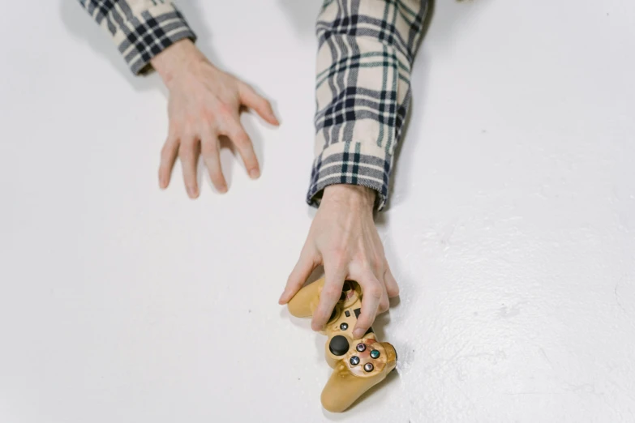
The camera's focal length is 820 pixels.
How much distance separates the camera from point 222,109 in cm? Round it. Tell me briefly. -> I'd estimate 120 centimetres.
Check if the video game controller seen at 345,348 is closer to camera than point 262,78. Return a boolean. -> true
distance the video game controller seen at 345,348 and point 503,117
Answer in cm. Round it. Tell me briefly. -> roughly 41 centimetres
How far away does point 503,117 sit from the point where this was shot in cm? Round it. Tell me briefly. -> The depth is 115 centimetres.
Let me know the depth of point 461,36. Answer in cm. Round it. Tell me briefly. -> Looks like 122 centimetres.
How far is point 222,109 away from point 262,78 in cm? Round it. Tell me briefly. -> Just about 10 centimetres.
